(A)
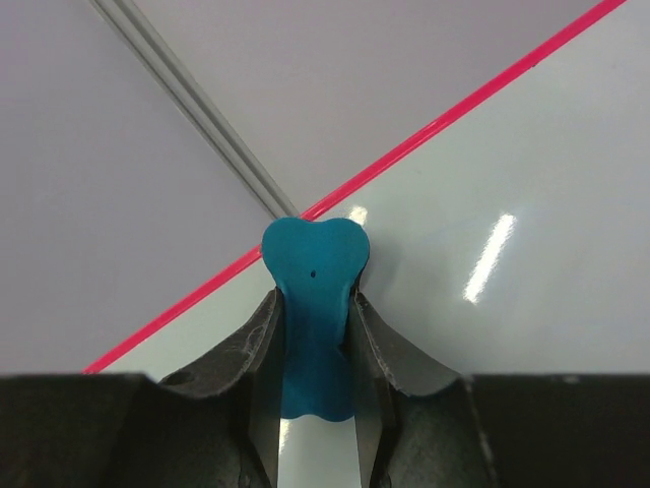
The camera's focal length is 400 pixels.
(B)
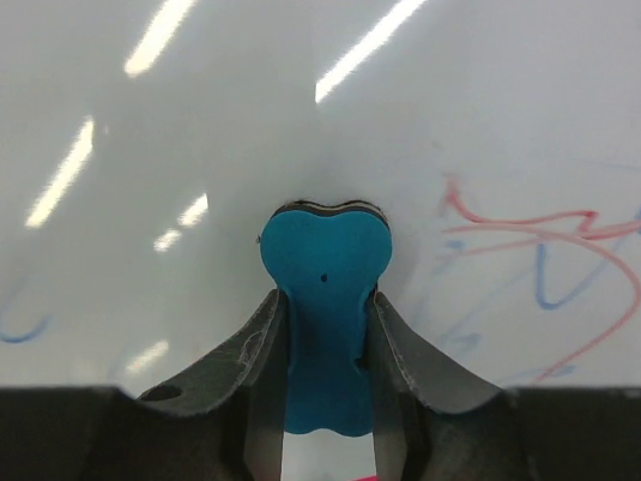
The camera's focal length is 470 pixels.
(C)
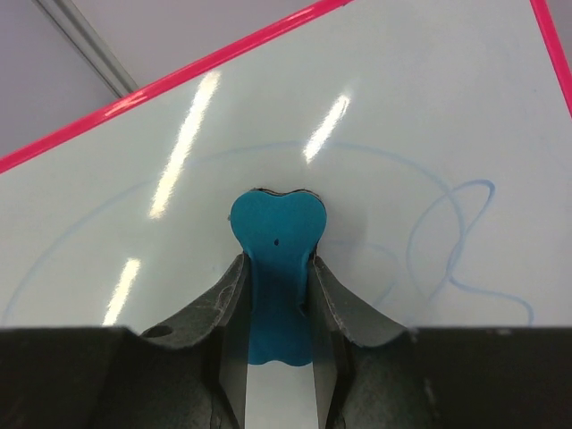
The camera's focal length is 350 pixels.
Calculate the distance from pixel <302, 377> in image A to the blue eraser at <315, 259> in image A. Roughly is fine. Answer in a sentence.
As the crow flies, pixel <302, 377> in image A to the blue eraser at <315, 259> in image A is 41 millimeters.
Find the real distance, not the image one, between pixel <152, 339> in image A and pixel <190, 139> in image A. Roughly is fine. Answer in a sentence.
Pixel <152, 339> in image A and pixel <190, 139> in image A are 409 millimeters apart.
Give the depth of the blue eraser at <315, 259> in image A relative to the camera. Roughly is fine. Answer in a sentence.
The camera is separated from the blue eraser at <315, 259> in image A by 132 millimeters.
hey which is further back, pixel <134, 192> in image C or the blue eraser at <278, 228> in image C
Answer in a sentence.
Out of pixel <134, 192> in image C and the blue eraser at <278, 228> in image C, the one further from the camera is pixel <134, 192> in image C.
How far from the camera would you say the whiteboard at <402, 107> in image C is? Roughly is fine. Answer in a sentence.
The camera sees the whiteboard at <402, 107> in image C at a depth of 150 millimeters.
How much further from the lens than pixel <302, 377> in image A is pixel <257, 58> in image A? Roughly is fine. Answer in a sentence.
The front-to-back separation from pixel <302, 377> in image A back to pixel <257, 58> in image A is 279 millimeters.
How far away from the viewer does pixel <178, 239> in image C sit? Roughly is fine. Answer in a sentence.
Pixel <178, 239> in image C is at a depth of 162 millimeters.
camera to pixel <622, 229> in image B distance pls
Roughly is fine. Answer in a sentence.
The distance between the lens and pixel <622, 229> in image B is 165 millimeters.
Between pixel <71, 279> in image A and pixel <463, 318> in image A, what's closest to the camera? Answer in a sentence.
In the comparison between pixel <71, 279> in image A and pixel <463, 318> in image A, the closer to the camera is pixel <463, 318> in image A.
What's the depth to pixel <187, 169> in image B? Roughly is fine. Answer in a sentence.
The depth of pixel <187, 169> in image B is 146 millimeters.
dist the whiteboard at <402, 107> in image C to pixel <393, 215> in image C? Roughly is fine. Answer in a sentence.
The distance separating the whiteboard at <402, 107> in image C and pixel <393, 215> in image C is roughly 47 millimeters.
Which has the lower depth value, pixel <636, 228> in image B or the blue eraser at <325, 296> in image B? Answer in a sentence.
Measured from the camera, the closer of pixel <636, 228> in image B and the blue eraser at <325, 296> in image B is the blue eraser at <325, 296> in image B.
